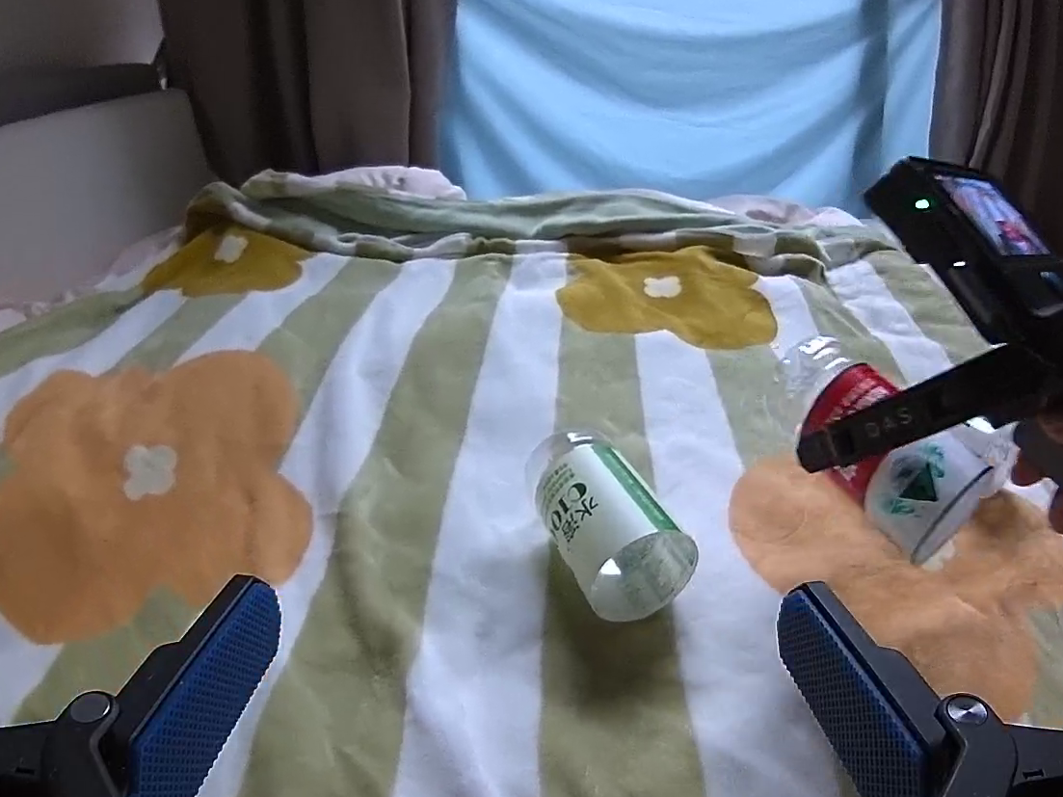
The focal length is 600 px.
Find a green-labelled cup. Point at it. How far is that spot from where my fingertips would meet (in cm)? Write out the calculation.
Where the fingertips would meet: at (530, 569), depth ≈ 13.1 cm
Green-labelled cup: at (610, 529), depth ≈ 28.7 cm
Forward = object depth − fingertip depth = 28.7 − 13.1 = 15.6 cm
Right of the fingertips ≈ 3.9 cm
Down from the fingertips ≈ 2.2 cm
Total distance = √(forward² + right² + down²) = √(15.6² + 3.9² + 2.2²) = 16.2 cm
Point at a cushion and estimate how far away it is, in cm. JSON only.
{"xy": [41, 201], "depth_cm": 57.5}
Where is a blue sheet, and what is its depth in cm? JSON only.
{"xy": [677, 66], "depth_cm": 102.5}
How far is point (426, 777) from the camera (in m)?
0.22
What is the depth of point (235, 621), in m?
0.10
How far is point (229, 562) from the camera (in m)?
0.33
